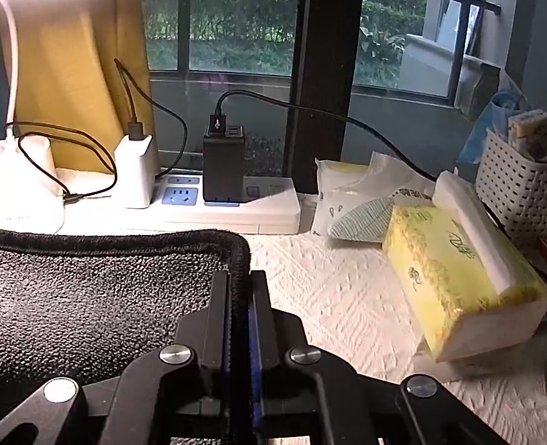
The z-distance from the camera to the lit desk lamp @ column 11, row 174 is 30.6 cm.
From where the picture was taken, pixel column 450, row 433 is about 6.0 cm away.
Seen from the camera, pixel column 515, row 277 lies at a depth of 20.4 cm.
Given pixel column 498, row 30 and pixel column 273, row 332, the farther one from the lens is pixel column 498, row 30.
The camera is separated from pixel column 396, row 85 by 218.6 cm.
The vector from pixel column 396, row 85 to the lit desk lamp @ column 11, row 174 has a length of 230.3 cm.
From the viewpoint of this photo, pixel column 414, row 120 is 199.1 cm away.
